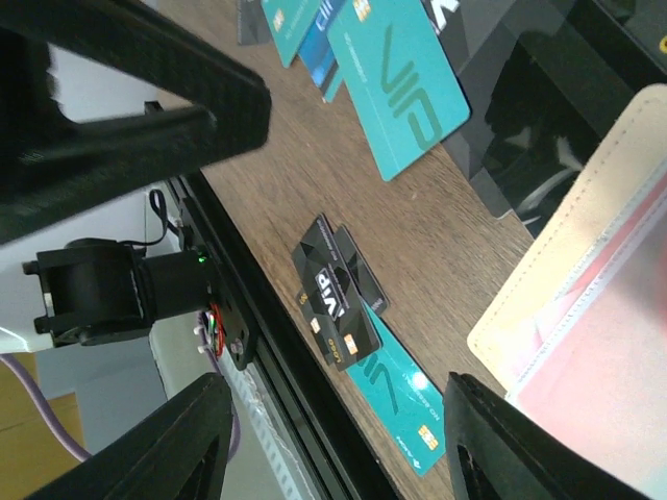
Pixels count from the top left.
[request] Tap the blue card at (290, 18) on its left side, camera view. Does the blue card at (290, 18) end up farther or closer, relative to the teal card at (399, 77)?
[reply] closer
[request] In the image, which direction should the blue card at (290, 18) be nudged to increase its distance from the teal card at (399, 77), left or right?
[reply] left
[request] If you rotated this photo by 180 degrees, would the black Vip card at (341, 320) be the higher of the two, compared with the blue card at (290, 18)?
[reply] yes
